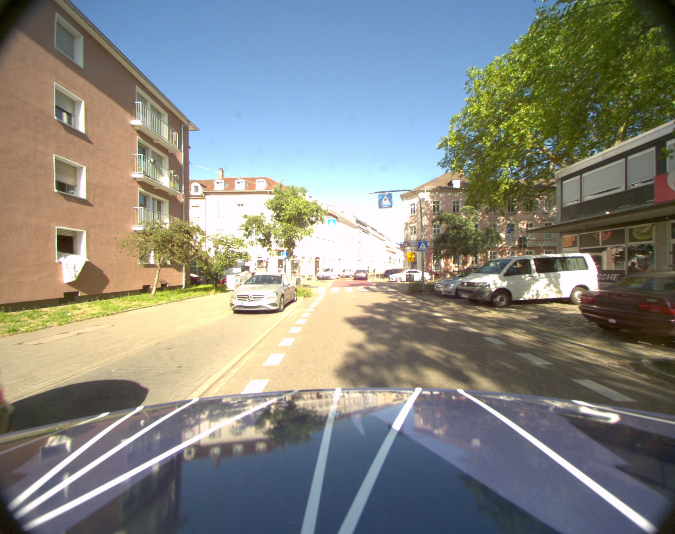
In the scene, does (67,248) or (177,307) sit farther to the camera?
(67,248)

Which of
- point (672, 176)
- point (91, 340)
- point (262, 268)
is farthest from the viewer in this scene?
point (262, 268)

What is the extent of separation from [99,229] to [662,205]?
22664 mm

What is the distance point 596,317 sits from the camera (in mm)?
5191

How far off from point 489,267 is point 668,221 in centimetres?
783

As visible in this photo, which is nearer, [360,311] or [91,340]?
[91,340]

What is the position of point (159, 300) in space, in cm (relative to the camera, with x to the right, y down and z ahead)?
(-826, 143, 1093)

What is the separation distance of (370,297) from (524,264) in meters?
6.62

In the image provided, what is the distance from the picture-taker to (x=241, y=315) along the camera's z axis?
28.4 feet

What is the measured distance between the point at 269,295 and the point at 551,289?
1031cm

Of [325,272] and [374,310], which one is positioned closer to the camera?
[374,310]

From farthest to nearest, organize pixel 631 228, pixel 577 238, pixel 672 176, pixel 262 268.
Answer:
pixel 262 268, pixel 577 238, pixel 631 228, pixel 672 176

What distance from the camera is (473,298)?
918 cm

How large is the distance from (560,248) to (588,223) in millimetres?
3766

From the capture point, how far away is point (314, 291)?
58.9 ft

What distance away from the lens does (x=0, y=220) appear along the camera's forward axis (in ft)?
25.2

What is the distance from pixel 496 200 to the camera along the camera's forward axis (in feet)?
86.5

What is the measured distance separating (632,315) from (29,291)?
670 inches

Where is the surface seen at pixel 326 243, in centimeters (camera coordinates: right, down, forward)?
(-226, -483, 4455)

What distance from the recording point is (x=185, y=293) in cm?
1427

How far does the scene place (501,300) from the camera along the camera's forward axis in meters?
8.81

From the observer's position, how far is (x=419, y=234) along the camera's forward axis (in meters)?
32.4

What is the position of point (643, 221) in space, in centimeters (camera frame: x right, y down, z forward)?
(1370, -218, 1066)
